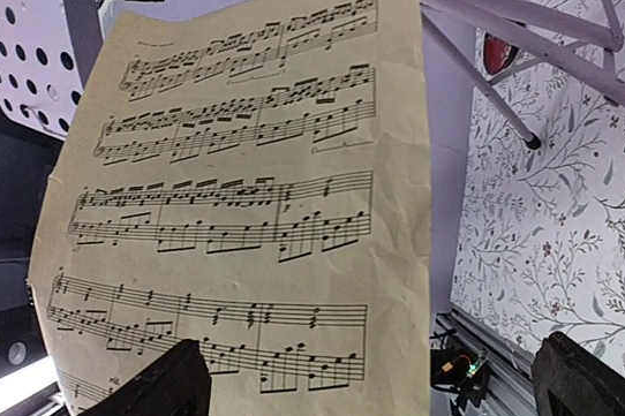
The hand-frame displacement from the fingertips to the page at x=238, y=205 is 5.1cm left, 0.9cm up and 6.5cm forward.
